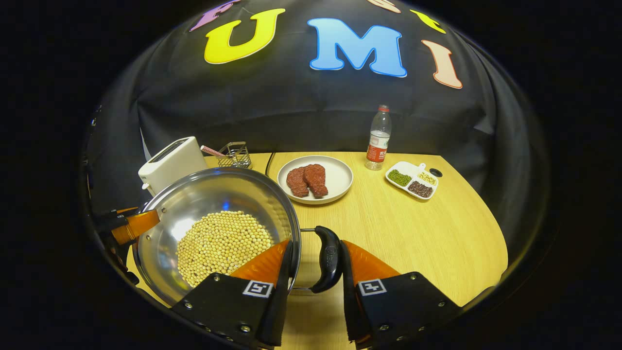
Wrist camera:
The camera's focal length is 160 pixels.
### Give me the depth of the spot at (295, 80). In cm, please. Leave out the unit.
41.1

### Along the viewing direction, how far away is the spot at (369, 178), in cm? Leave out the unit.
44.3

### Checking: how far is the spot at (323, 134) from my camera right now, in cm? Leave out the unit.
53.5

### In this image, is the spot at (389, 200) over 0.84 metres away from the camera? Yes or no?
No.

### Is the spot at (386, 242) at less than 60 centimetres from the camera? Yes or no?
Yes.

